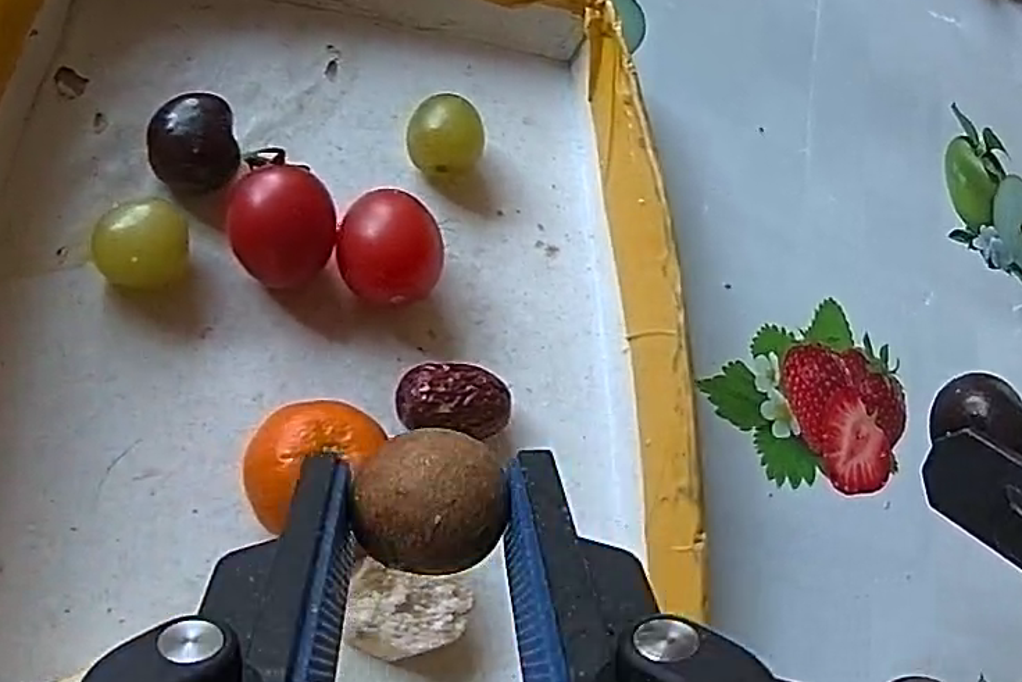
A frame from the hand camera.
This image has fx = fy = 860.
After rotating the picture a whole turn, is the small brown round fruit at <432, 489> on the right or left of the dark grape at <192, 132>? right
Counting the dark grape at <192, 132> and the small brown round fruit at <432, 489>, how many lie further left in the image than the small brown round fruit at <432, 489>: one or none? one
